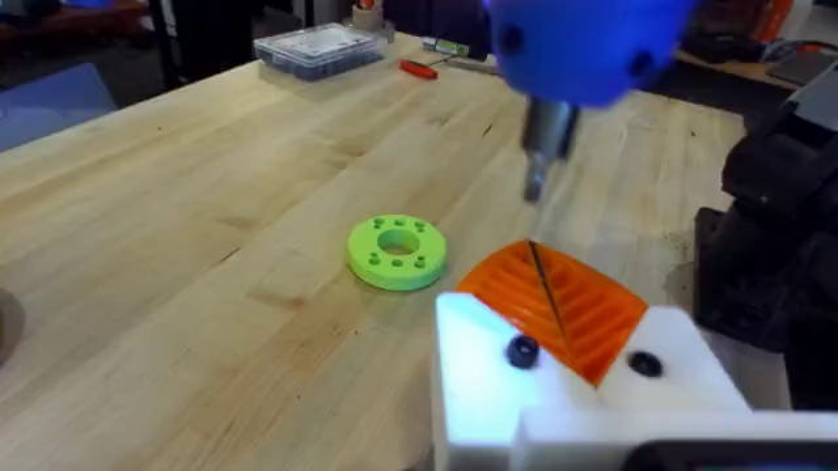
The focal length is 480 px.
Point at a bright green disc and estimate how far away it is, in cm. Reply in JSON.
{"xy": [397, 244], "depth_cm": 44.0}
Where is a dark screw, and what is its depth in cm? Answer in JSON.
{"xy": [521, 351], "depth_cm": 11.0}
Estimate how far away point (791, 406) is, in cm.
34.8
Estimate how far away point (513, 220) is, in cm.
50.8
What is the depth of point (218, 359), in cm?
33.3
